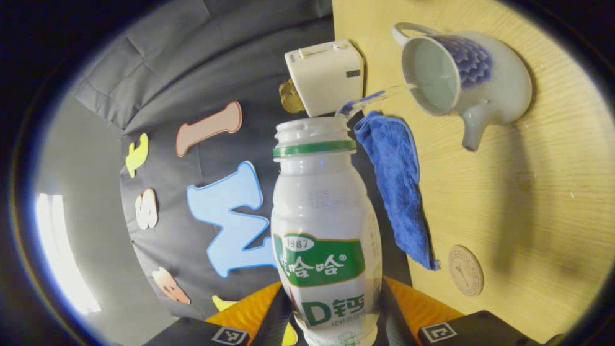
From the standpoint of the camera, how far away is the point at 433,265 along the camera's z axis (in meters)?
0.325

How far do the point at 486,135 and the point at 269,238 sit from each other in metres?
0.666

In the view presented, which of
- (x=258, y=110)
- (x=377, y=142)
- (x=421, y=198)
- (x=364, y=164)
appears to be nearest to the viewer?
(x=421, y=198)

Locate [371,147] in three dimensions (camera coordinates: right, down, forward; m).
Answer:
(0.161, -0.076, 0.486)

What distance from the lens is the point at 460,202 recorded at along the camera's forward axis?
0.207 meters

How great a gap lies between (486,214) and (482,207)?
0.012m

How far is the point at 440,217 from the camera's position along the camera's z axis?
11.00 inches

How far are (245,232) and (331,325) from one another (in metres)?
0.632

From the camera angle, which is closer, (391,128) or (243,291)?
(391,128)

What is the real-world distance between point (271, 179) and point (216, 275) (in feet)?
1.772

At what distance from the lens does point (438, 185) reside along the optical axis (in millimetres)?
264

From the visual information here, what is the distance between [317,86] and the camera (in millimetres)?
443

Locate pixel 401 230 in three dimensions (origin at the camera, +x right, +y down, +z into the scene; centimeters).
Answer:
(22.0, 15.0, 40.9)

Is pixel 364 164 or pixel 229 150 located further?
pixel 229 150

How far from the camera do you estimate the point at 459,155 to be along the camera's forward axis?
190 mm

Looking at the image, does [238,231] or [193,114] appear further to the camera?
[193,114]

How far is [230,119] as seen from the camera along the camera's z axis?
2.324 ft

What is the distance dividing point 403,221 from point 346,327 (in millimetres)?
349

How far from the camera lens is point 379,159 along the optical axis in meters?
0.460

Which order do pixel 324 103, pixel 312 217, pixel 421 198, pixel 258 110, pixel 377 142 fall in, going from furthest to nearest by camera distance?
pixel 258 110 → pixel 324 103 → pixel 377 142 → pixel 421 198 → pixel 312 217

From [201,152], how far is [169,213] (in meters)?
0.362

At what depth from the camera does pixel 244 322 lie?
0.069 metres

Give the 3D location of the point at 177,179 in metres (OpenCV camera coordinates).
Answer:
(-0.574, 0.012, 0.737)
